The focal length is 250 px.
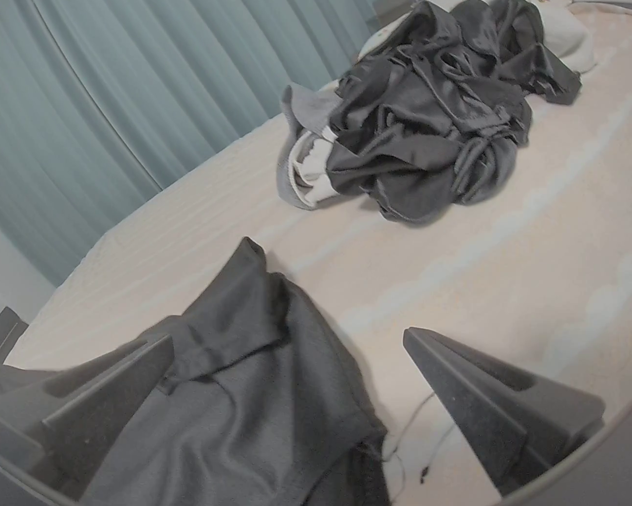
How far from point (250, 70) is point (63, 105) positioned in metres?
1.185

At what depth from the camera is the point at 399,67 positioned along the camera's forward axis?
18.4cm

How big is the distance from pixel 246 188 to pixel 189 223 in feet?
0.441

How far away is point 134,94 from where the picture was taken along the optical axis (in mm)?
969

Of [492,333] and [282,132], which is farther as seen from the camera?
[282,132]

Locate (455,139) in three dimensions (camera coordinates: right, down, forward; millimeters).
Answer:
(118, -88, 183)

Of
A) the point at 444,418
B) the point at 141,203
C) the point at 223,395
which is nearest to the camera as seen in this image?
the point at 444,418

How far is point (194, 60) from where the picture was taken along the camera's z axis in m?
0.952

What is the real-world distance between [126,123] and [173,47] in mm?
508

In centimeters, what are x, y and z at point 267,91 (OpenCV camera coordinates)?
(-24.2, -83.9, 113.5)

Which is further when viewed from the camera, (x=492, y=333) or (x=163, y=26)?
(x=163, y=26)

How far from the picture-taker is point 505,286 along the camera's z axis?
120 mm

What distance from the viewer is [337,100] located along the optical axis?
23.8 cm

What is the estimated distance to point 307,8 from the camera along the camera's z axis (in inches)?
36.23

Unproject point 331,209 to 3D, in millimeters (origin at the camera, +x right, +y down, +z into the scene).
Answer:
(16, -42, 247)

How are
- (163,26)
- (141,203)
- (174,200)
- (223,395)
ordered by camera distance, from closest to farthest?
(223,395) → (174,200) → (163,26) → (141,203)

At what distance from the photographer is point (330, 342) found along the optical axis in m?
0.138

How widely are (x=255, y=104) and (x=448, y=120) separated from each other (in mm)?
1266

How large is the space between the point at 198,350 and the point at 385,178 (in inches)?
6.89

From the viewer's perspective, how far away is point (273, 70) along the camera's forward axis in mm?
1078

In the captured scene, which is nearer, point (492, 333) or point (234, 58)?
point (492, 333)

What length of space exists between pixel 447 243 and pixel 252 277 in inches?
5.19

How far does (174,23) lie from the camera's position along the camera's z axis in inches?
31.79
